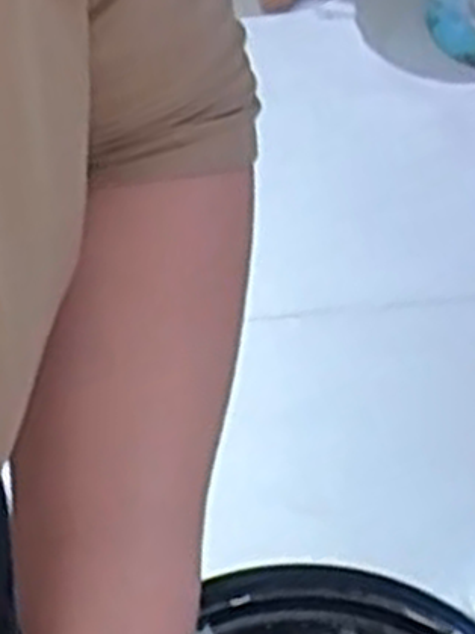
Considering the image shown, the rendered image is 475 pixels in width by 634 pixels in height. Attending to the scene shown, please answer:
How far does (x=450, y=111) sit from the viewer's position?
5.794 feet

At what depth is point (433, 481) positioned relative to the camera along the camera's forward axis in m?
1.651

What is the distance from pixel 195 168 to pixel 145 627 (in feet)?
0.462

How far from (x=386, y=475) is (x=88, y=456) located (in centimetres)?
135.5

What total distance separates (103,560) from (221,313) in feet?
0.292

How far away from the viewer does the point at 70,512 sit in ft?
1.137

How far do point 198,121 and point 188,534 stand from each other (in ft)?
0.420

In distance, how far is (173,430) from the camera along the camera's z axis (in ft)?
1.199

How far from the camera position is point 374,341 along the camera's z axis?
1.738m

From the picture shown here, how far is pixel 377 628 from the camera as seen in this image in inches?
19.58

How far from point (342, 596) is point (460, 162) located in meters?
1.340

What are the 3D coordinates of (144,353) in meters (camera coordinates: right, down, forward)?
(-0.029, 0.011, 0.365)

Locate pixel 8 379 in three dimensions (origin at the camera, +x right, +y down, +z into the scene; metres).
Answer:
(-0.052, 0.014, 0.268)

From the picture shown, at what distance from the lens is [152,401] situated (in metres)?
0.364

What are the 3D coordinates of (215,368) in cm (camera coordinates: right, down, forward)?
(-0.7, 1.6, 37.9)

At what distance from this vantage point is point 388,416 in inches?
66.94

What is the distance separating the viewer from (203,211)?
38.0 cm
